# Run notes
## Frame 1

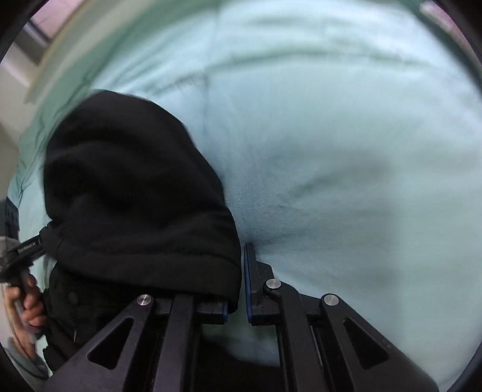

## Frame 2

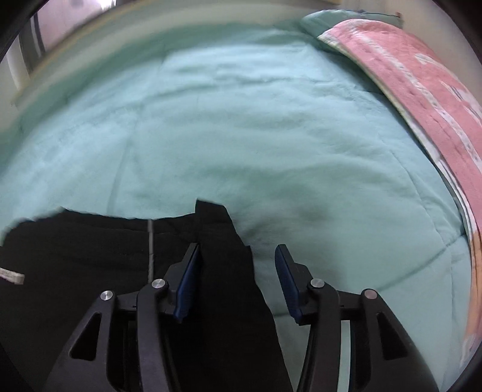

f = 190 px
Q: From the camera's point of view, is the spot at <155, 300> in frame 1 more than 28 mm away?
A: Yes.
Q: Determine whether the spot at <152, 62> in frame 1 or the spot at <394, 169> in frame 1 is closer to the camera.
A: That would be the spot at <394, 169> in frame 1.
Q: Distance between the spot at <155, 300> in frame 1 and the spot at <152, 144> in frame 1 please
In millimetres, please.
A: I'd say 84 mm.
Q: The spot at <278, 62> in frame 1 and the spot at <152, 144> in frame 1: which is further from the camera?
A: The spot at <278, 62> in frame 1 is farther.
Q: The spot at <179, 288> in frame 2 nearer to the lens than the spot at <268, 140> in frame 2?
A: Yes.
